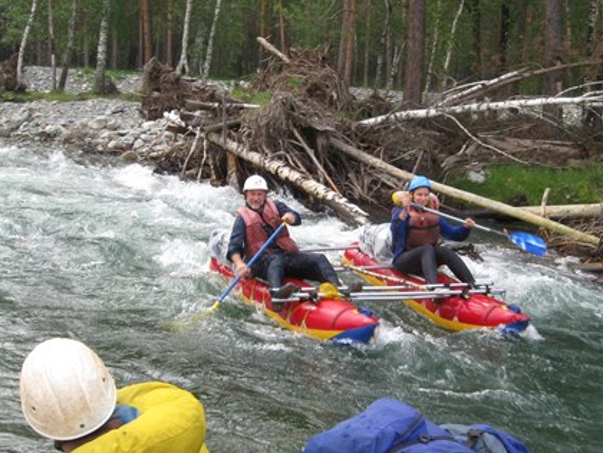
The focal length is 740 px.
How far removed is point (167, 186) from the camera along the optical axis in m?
13.4

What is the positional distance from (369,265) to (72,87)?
2148 centimetres

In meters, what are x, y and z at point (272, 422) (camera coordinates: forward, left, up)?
(4.95, 0.20, -1.31)

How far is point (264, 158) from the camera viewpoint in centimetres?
1253

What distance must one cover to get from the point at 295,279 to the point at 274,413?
249cm

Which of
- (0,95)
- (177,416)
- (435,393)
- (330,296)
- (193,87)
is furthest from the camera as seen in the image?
(0,95)

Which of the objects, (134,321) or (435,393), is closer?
(435,393)

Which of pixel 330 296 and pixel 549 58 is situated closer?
pixel 330 296

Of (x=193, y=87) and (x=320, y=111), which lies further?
(x=193, y=87)

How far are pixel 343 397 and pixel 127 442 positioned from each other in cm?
364

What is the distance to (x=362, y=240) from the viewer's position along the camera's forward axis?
28.4 feet

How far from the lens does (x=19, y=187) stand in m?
12.3

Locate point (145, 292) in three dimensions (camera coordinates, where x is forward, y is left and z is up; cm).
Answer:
(774, 163, -69)

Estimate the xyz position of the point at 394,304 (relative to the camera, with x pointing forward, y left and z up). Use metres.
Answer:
(7.94, -1.00, -0.84)

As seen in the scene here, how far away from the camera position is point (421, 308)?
24.2 feet

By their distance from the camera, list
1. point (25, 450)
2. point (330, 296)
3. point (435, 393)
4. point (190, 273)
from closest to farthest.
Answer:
point (25, 450), point (435, 393), point (330, 296), point (190, 273)

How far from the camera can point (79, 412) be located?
81.1 inches

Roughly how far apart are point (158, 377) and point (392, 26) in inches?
863

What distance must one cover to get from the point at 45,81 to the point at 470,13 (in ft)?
53.9

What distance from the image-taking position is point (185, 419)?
81.9 inches

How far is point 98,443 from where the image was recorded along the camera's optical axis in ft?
6.44

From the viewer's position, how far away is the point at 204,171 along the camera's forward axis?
1425 cm

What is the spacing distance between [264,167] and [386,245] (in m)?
4.76
